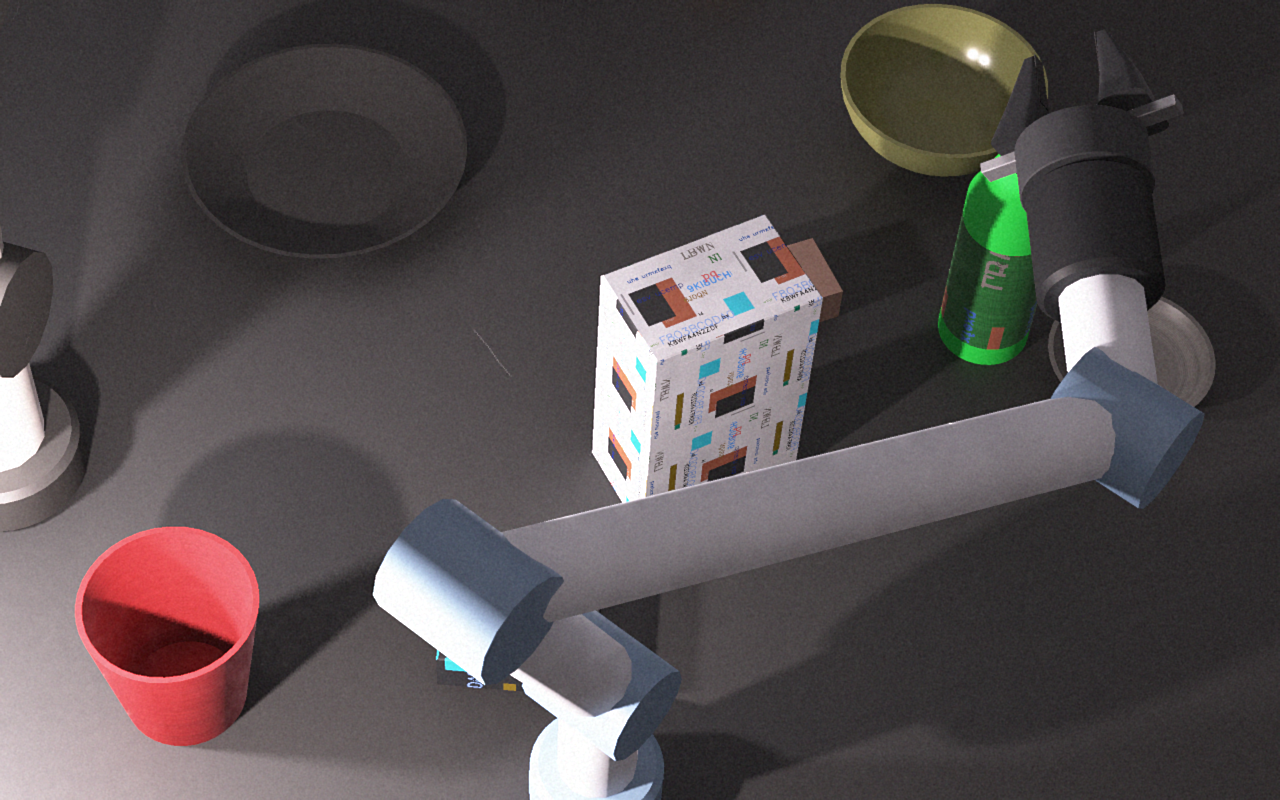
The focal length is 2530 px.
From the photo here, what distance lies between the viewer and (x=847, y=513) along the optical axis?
1.064 metres

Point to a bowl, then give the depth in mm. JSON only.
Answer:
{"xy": [932, 85], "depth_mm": 1605}

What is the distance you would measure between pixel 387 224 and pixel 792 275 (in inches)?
12.25

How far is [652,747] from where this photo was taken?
129.1cm

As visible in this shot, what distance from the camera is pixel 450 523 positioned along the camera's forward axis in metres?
0.999

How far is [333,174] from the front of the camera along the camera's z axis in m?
1.544

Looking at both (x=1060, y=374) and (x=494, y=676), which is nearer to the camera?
(x=494, y=676)

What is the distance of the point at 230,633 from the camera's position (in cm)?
133.0

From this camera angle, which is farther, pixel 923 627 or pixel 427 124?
pixel 427 124

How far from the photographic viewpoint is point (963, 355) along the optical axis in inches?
58.46

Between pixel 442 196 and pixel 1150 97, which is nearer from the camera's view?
pixel 1150 97

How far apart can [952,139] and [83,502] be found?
1.898 feet

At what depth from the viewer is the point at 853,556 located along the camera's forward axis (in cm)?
140.5

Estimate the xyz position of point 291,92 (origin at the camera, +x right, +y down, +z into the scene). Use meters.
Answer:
(-0.217, -0.191, 1.573)

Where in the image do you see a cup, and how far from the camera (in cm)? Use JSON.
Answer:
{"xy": [172, 630], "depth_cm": 134.2}

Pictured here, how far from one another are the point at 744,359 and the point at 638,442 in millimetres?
80

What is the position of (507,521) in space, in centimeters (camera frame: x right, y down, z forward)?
(-7.4, 6.8, 140.8)

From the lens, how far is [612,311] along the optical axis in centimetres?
131.0

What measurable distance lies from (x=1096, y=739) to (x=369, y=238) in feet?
1.685
